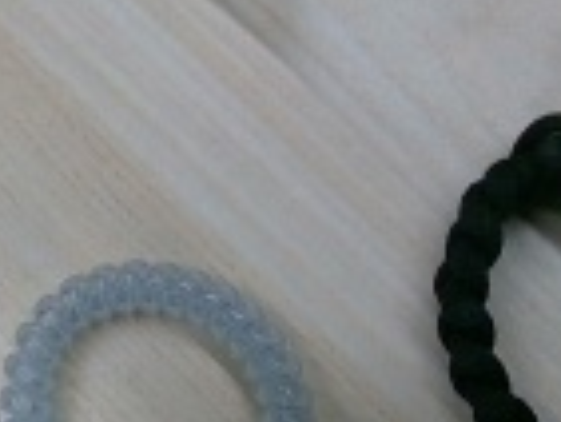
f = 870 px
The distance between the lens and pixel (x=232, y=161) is 0.152 metres.
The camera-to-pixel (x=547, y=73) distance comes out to 0.153 metres.
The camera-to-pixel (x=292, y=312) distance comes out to 0.144 metres.
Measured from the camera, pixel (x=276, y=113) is 0.154 metres away.
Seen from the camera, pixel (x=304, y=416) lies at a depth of 0.137 metres.
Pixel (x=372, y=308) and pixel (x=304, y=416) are 0.021 metres apart.
